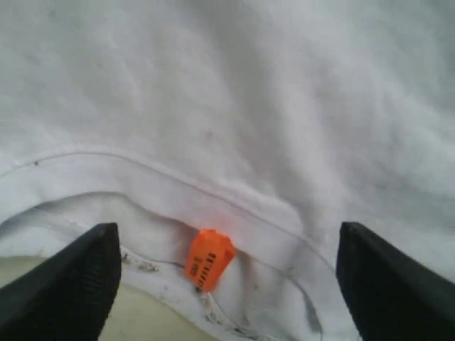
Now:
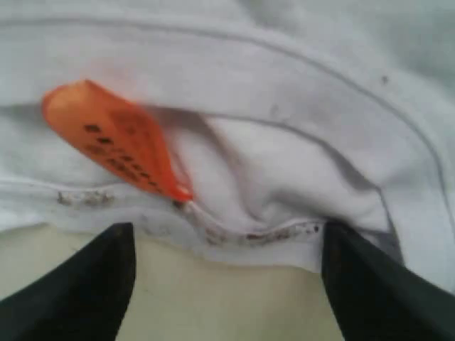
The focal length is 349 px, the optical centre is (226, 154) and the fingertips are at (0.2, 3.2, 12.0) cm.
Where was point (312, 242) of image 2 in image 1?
out of view
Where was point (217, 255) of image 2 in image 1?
[206, 327]
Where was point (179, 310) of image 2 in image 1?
out of view
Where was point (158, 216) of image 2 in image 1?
[177, 290]
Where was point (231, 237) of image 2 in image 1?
[224, 324]
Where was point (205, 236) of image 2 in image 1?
[206, 315]
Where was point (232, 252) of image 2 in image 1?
[217, 330]
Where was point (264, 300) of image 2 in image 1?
out of view
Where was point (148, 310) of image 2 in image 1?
out of view
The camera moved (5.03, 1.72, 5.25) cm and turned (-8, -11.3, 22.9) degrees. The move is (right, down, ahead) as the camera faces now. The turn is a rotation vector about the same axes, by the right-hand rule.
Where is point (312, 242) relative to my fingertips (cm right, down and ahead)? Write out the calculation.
Match in image 1: out of view, so can't triangulate
Depth by eye ≈ 10.3 cm
Right of the camera = (x - centre x) × depth / focal length = (312 - 226) × 10.3 / 349 = 2.5 cm
Down from the camera = (y - centre y) × depth / focal length = (242 - 154) × 10.3 / 349 = 2.6 cm
From the fingertips = (right, down, depth) - fingertips = (2.5, 2.6, 10.3) - (0.2, 3.2, 12.0) = (2.3, -0.6, -1.7) cm
Between the fingers? maybe
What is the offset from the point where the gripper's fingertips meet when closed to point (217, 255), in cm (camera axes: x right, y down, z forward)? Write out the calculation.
Match in image 1: (206, 327)
Lens distortion: small
Corrected for the turn = (206, 327) rotated by (8, 11.3, -22.9) degrees = (330, 256)
Disparity in x = 330 - 217 = 113 px
Pixels from centre = 330 - 226 = 104 px
Depth = (focal length × move right - pixels from centre × move ahead) / disparity = (349 × 5.03 - 104 × 5.25) / 113 = (1755.47 - 546) / 113 = 1209.47 / 113 = 10.7 cm
Right of the camera = (x - centre x) × depth / focal length = (217 - 226) × 10.7 / 349 = -0.3 cm
Down from the camera = (y - centre y) × depth / focal length = (255 - 154) × 10.7 / 349 = 3.1 cm
From the fingertips = (right, down, depth) - fingertips = (-0.3, 3.1, 10.7) - (0.2, 3.2, 12.0) = (-0.5, -0.1, -1.3) cm
Between the fingers? yes
